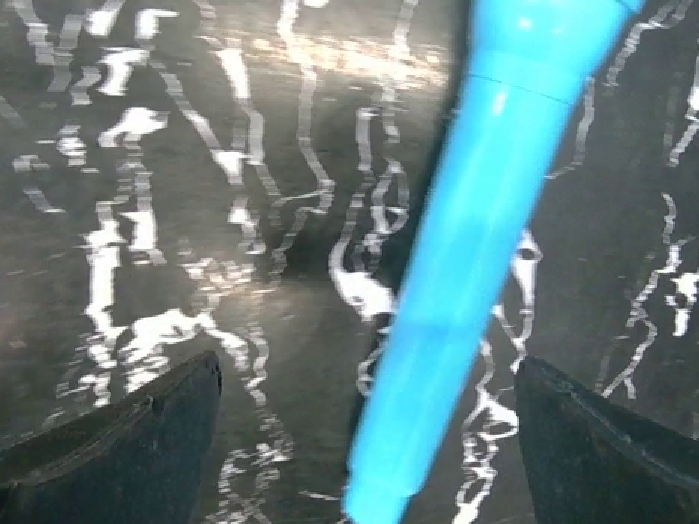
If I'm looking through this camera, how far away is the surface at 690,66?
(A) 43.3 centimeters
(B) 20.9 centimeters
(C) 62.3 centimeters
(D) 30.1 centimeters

B

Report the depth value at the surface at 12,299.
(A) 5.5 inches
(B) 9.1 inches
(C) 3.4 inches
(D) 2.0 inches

B

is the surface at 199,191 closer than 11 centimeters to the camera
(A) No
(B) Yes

A

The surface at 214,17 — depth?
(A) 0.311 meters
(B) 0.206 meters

B

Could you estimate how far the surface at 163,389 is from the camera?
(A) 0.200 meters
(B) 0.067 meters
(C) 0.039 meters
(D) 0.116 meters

D

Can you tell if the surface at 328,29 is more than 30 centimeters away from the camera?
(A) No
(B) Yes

A

